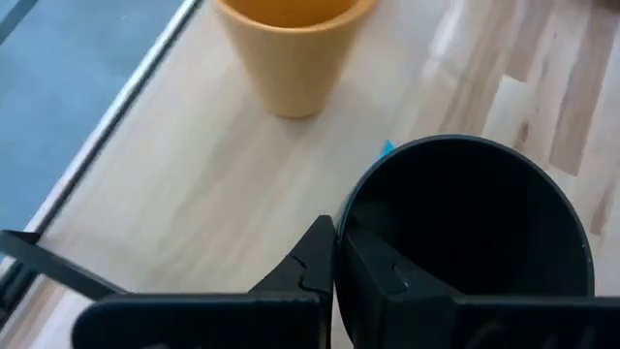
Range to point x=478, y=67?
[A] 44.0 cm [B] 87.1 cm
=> [A]
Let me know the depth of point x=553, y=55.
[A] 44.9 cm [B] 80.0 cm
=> [A]
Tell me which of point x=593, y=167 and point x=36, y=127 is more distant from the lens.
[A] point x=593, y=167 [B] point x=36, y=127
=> [B]
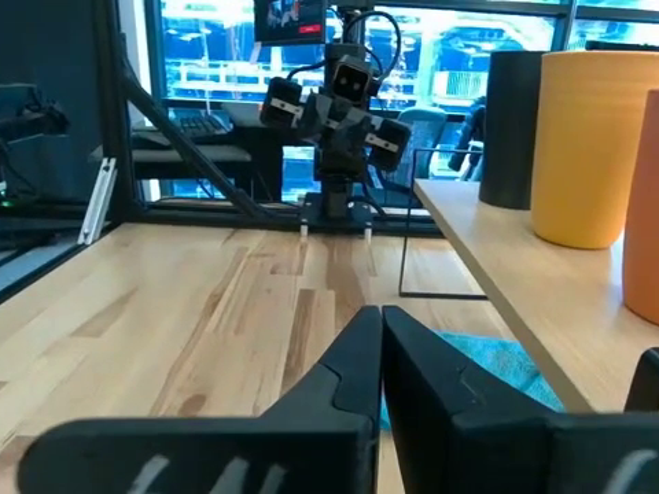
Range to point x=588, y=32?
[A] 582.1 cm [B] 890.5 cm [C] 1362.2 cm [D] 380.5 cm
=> [D]
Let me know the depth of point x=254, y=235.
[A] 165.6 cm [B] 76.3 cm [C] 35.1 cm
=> [B]
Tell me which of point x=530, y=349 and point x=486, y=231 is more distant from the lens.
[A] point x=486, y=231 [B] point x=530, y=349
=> [A]
